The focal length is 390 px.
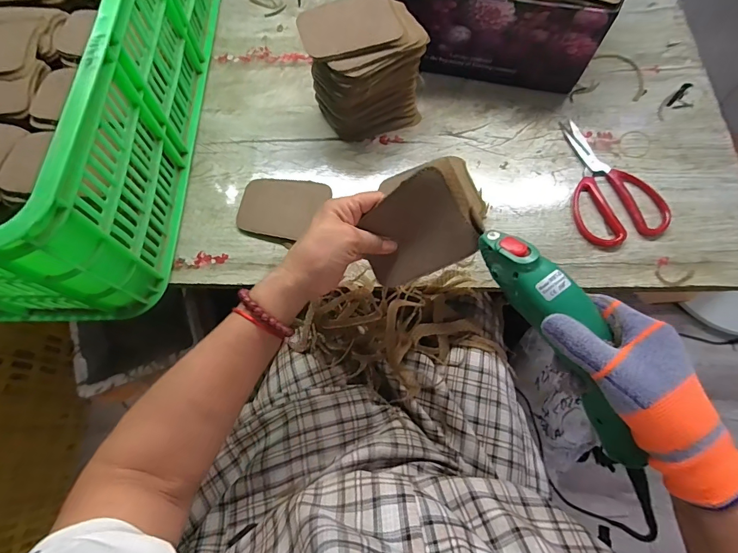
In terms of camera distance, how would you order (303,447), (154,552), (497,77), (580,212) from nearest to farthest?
(154,552), (303,447), (580,212), (497,77)

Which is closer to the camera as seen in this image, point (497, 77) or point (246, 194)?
point (246, 194)

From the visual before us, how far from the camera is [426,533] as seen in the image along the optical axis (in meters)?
0.23

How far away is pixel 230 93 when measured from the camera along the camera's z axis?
591mm

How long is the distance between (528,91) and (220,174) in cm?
46.3

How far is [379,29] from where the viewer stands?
0.46m

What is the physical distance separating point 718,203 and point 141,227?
0.69 meters

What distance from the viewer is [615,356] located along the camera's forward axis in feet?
0.86

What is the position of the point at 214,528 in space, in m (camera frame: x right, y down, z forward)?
(-0.147, 0.239, 0.373)

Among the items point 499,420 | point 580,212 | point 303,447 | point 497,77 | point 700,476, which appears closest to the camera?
point 700,476

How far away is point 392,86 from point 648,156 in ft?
1.17

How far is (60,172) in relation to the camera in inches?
11.60

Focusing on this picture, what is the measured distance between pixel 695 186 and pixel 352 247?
468 millimetres

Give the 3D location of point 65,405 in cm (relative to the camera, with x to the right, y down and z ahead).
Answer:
(-64.8, 27.6, 83.6)

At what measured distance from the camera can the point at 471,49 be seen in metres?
0.54

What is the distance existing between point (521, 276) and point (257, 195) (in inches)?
13.76

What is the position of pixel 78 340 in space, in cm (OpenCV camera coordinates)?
(-61.5, 13.7, 83.0)

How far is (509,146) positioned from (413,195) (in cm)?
26.4

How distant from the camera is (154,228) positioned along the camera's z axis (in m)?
0.47

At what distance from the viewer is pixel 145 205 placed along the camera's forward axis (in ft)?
1.41

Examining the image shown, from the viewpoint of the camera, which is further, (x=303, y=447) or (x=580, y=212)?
(x=580, y=212)

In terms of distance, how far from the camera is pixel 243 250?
489 mm
